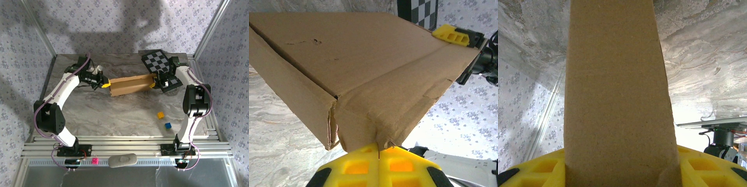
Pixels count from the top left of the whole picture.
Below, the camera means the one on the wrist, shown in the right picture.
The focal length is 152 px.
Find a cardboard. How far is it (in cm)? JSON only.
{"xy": [614, 77], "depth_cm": 7.5}
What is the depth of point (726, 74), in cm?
22.2
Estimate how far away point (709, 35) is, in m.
0.16
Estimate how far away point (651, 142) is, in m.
0.07
